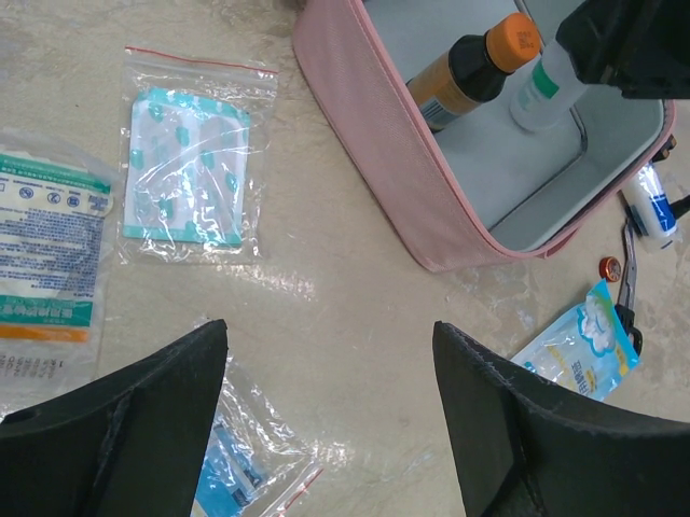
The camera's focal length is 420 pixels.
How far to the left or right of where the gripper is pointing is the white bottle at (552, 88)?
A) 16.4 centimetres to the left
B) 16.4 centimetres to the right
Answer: B
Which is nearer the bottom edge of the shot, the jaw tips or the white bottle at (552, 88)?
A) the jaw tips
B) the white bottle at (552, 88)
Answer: A
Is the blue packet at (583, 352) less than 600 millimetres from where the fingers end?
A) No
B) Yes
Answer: B
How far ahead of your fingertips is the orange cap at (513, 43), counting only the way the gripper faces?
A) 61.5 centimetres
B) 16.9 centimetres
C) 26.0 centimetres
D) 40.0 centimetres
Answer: B
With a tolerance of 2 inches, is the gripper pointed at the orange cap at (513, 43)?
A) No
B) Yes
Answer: A
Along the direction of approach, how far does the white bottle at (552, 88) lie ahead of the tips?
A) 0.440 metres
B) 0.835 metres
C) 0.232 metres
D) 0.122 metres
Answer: C
